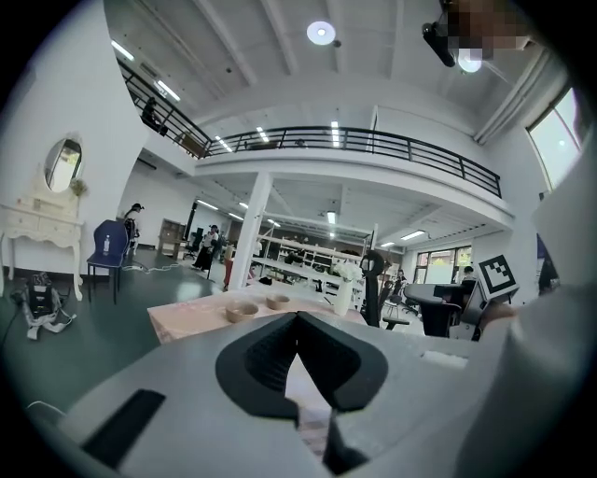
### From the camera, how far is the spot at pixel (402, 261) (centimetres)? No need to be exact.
Maybe 512 cm.

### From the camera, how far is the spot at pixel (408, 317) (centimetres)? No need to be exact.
Maybe 354 cm.

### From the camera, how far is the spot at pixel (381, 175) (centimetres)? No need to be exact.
Maybe 194 cm.

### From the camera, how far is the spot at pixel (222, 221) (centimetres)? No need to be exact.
Maybe 596 cm.

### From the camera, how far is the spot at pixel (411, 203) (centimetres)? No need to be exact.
Maybe 255 cm.

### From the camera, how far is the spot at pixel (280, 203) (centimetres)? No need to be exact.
Maybe 444 cm.

